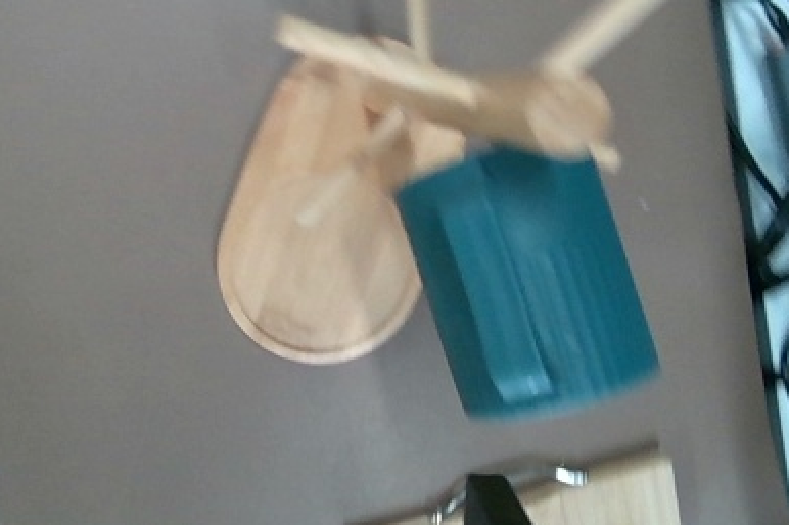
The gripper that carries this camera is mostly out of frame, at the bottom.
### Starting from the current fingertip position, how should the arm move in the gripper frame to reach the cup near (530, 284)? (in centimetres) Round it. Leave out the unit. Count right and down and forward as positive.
10, -3, 11

